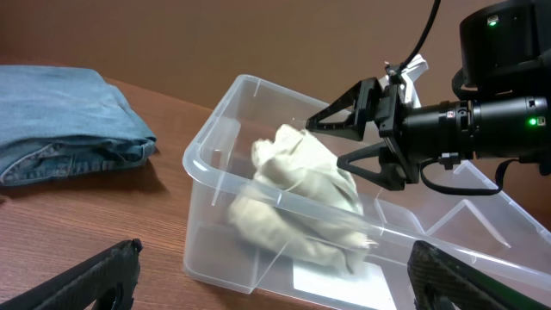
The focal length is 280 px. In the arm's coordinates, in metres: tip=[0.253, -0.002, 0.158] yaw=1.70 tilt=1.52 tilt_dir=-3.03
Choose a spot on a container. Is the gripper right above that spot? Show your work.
Container: pixel (207, 147)
Where the gripper would land: below the picture
Gap right in the picture ≈ -0.044 m
Gap up in the picture ≈ 0.141 m
Picture right, in the arm's axes = (cos(yaw), sin(yaw)) = (cos(1.70), sin(1.70)) = (-0.129, 0.992)
Picture up, in the arm's axes = (-sin(yaw), cos(yaw)) = (-0.992, -0.129)
Move = gap right × picture right + gap up × picture up = -0.044 × (-0.129, 0.992) + 0.141 × (-0.992, -0.129) = (-0.134, -0.062) m
Target = tip + move = (0.253, -0.002) + (-0.134, -0.062) = (0.119, -0.064) m
Length of the move = √((-0.134)² + (-0.062)²) = 0.148 m
Lined up (within 0.02 m)? 0.148 ≥ 0.02, so no
